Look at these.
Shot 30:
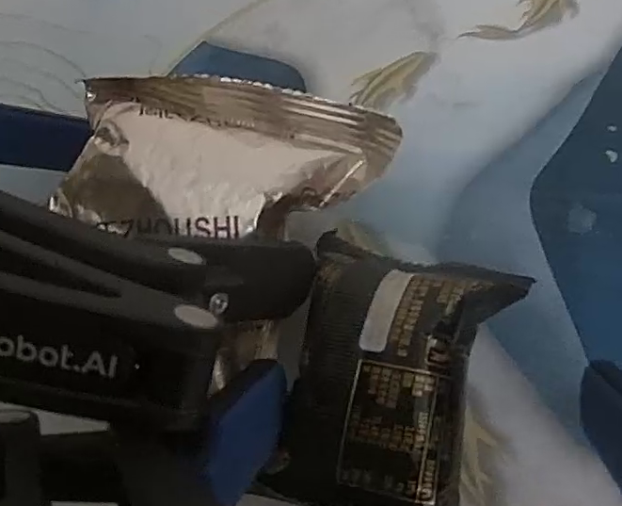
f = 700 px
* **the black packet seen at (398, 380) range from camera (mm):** 125
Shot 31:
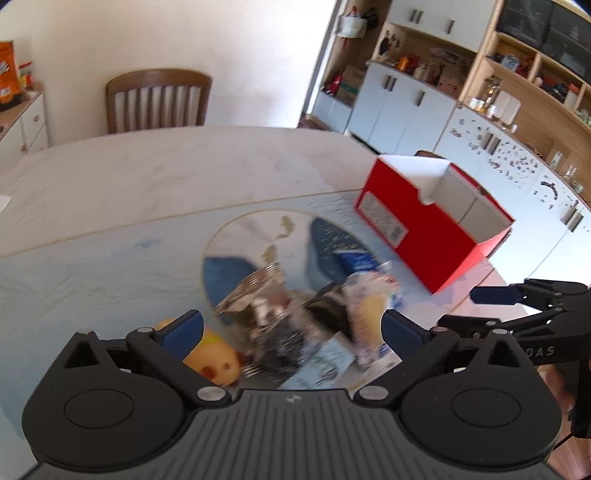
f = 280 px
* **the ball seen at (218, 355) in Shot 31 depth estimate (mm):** 188
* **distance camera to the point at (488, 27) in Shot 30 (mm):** 233
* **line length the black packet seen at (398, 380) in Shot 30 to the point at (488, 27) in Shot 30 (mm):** 156
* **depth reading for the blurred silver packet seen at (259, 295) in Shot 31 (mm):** 237
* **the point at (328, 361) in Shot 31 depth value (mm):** 221
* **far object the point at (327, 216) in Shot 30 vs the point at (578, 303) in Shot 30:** point at (327, 216) in Shot 30
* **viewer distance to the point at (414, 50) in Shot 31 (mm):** 2017
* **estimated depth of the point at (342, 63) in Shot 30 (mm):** 238
